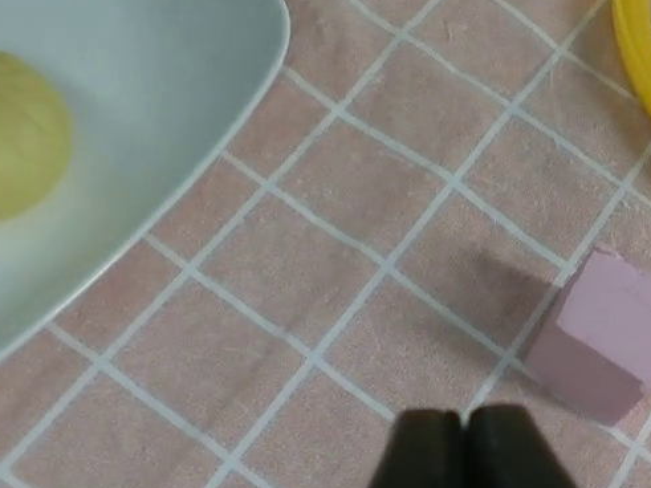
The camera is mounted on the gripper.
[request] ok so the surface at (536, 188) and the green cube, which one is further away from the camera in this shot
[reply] not found
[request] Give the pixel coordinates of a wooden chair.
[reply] not in frame
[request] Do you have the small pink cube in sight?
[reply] yes
